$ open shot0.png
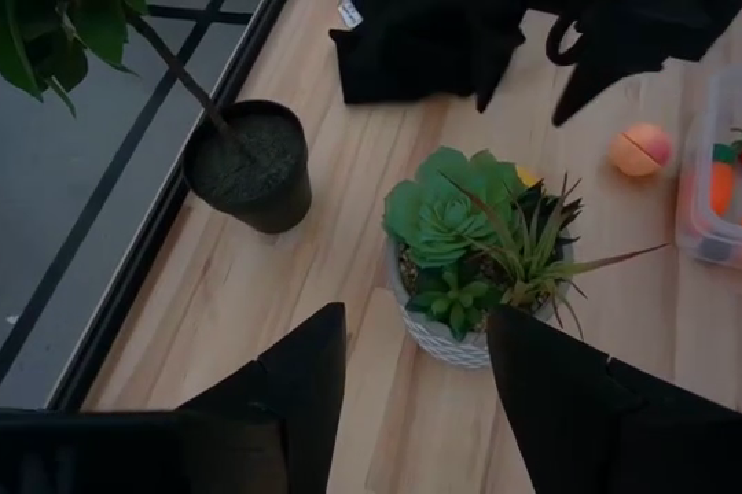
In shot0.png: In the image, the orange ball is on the right.
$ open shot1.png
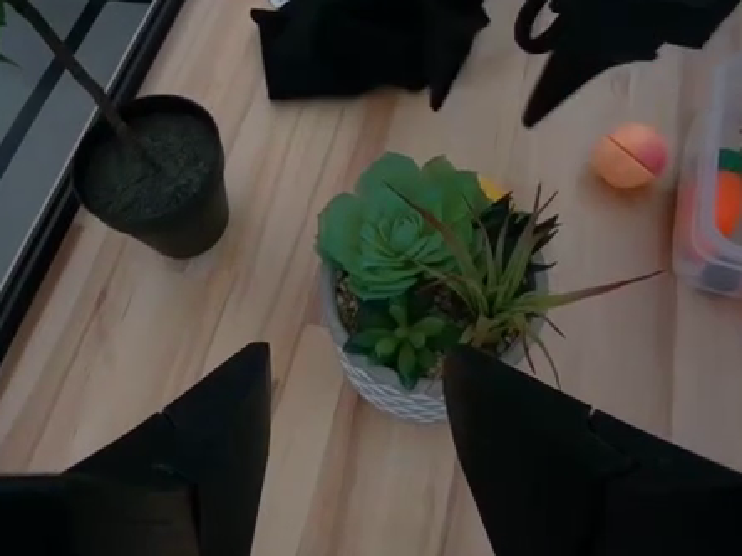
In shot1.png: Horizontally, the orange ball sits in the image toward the right.
